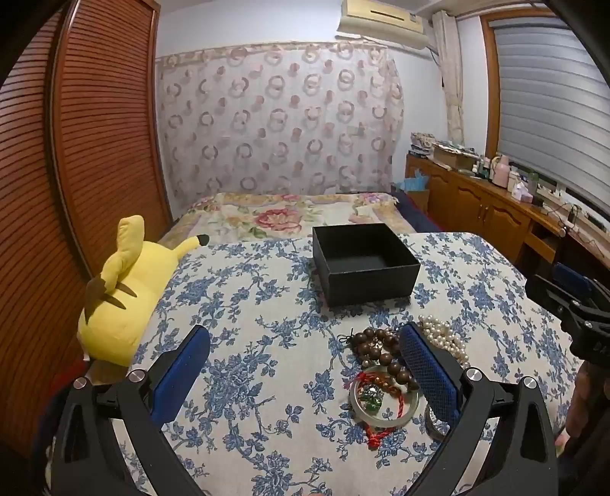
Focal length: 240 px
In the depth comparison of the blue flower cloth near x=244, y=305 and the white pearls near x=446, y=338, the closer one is the white pearls.
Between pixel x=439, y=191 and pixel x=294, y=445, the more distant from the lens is pixel x=439, y=191.
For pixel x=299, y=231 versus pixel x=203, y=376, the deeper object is pixel x=299, y=231.
